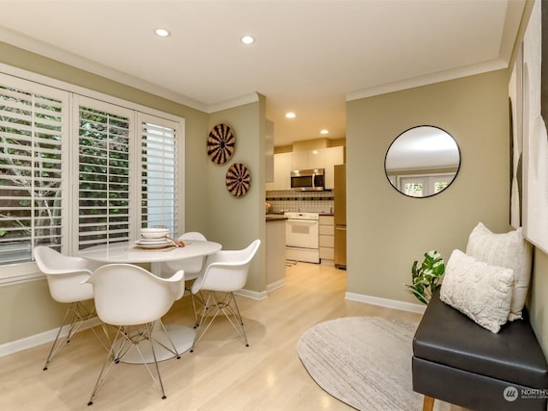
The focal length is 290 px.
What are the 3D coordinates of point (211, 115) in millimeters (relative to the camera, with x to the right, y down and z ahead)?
(-885, -1260, 4092)

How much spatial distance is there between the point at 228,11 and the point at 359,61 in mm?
1344

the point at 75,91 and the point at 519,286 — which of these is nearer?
the point at 519,286

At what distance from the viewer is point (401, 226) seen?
328cm

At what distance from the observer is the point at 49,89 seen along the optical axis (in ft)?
8.11

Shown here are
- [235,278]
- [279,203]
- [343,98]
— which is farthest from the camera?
[279,203]

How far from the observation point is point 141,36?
7.56ft

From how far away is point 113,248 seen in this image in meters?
2.47

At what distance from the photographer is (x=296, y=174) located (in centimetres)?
608

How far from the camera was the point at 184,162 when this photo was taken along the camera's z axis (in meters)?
3.74

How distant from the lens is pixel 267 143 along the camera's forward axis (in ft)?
13.1

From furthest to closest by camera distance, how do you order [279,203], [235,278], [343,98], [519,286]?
[279,203], [343,98], [235,278], [519,286]

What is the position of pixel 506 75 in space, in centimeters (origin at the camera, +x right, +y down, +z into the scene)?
(213, -120, 275)

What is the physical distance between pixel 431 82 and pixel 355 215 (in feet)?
5.30

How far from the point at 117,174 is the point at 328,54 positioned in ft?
7.75

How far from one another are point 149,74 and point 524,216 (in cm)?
335

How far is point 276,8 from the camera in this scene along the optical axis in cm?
199

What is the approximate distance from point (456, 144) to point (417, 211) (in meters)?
0.76

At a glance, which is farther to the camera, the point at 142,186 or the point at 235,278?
the point at 142,186

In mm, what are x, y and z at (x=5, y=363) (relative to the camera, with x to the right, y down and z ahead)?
(-2003, 1177, 2127)

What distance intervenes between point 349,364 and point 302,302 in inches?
53.4

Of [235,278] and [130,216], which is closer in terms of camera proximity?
[235,278]

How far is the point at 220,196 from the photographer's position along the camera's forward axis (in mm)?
3998
